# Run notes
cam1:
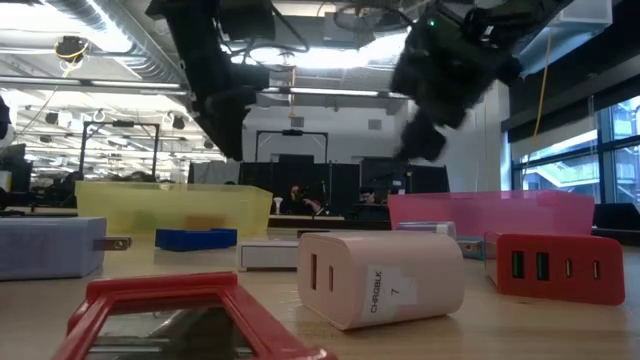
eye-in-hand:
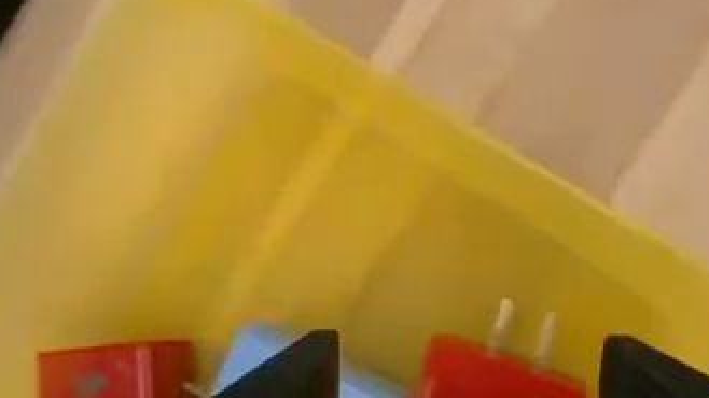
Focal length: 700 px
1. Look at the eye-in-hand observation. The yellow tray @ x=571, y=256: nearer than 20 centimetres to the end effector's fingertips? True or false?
True.
